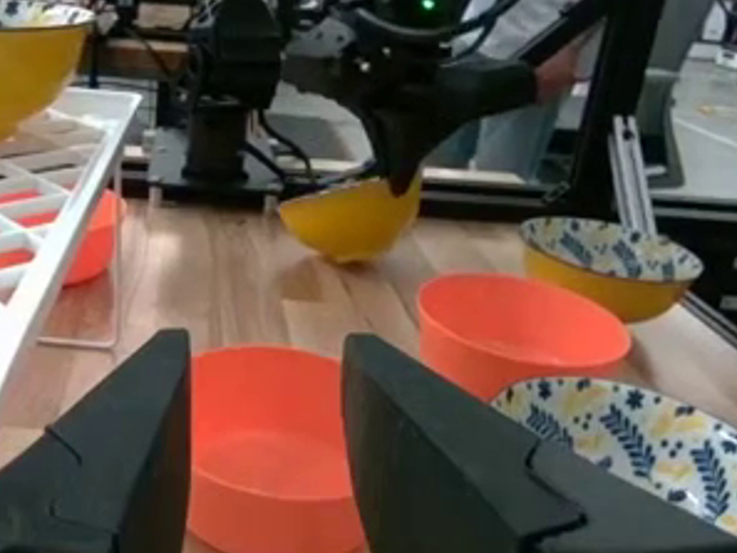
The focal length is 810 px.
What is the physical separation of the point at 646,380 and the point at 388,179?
20.7cm

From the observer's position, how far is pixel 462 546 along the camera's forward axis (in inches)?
2.95

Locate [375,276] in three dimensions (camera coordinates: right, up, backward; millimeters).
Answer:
(3, 1, -606)

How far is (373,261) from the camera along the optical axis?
63.4 cm

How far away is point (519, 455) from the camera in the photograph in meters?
0.077

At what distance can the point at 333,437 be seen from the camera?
1.376 feet

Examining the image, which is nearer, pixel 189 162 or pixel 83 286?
pixel 83 286

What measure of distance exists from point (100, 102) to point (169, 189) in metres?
0.339

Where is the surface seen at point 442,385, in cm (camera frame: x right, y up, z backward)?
(0.8, -1.2, -9.2)

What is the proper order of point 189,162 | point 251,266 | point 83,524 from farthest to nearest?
point 189,162 > point 251,266 > point 83,524

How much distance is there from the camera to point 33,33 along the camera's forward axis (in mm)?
299

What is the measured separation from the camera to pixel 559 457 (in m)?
0.077

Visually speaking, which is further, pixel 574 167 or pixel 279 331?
pixel 574 167

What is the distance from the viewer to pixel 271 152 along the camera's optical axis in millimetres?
784

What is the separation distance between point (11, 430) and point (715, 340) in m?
0.480

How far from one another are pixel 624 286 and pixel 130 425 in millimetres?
536

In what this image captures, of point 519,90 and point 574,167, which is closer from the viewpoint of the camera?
point 519,90

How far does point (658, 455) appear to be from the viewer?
1.341ft

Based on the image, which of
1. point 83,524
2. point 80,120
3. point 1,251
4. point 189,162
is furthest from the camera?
point 189,162

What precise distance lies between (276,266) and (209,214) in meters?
0.113

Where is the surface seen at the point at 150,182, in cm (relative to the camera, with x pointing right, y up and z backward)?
(-19.7, 8.5, -70.2)

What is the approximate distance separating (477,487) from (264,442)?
13.70 inches

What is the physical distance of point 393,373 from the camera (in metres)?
0.095
